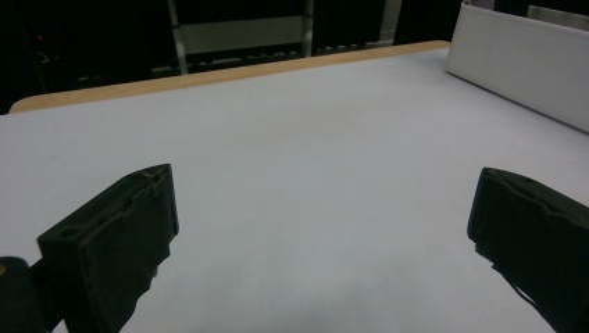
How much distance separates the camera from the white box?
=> 34.4cm
